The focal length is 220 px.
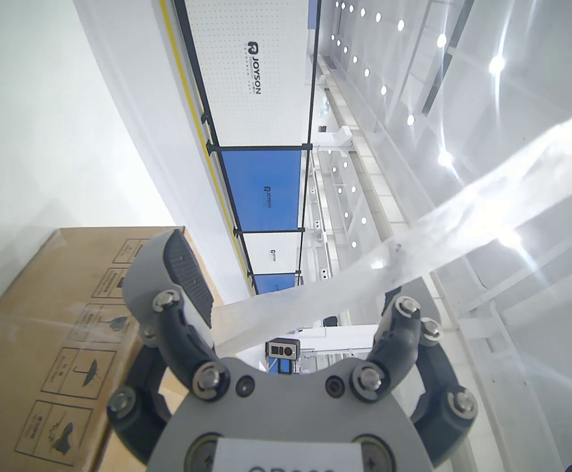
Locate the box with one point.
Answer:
(53,286)

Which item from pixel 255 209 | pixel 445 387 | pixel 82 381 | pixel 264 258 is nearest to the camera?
pixel 445 387

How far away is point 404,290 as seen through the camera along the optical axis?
9.5cm

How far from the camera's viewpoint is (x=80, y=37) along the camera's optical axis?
25.6 centimetres

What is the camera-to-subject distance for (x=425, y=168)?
5523 millimetres

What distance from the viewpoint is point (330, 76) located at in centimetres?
875.6

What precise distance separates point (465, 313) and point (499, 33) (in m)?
5.439

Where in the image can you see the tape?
(447, 222)

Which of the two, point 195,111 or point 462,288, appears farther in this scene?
point 462,288

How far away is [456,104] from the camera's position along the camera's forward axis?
4407 mm

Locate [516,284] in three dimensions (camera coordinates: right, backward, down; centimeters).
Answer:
(401.1, -351.5, 86.0)

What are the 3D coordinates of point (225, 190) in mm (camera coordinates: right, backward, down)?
(-891, -2860, -624)

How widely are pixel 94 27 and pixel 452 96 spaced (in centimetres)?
611.8

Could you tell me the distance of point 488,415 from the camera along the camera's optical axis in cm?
370.7

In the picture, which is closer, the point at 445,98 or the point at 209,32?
the point at 209,32

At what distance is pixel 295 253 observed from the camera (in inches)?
156.08

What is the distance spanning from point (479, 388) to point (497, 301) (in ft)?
6.265

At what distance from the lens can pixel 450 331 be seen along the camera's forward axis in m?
4.662

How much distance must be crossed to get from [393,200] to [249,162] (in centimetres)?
547.2
